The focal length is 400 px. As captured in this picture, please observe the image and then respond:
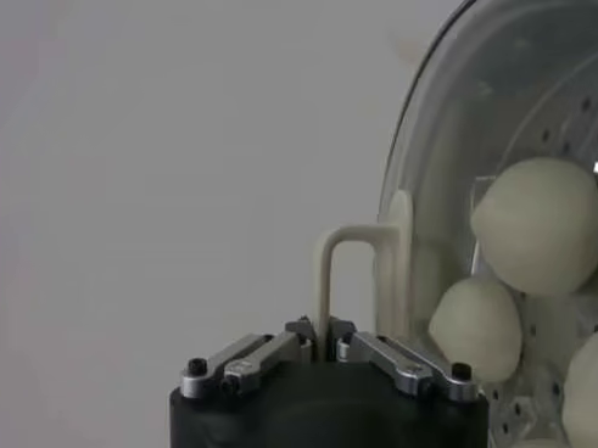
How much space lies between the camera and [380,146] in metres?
0.56

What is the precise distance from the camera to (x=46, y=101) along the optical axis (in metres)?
0.56

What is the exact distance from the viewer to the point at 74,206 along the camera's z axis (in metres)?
0.56

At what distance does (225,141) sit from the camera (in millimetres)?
568

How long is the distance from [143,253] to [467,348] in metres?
0.44

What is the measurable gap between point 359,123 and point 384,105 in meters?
0.04

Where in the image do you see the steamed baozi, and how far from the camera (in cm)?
(540, 224), 20.5 cm

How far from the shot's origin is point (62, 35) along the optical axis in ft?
1.89

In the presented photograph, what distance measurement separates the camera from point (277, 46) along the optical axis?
579 millimetres

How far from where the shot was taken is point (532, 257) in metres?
0.21

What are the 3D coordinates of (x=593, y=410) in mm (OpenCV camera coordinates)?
(105, 67, 140)

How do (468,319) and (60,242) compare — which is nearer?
(468,319)

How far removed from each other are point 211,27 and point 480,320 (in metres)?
0.53

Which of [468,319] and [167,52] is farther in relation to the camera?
[167,52]

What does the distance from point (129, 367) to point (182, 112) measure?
1.175 ft

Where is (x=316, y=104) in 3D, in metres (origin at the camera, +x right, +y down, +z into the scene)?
(0.024, -0.170, 0.570)

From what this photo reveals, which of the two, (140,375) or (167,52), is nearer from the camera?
(140,375)

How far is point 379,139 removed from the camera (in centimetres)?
56.3
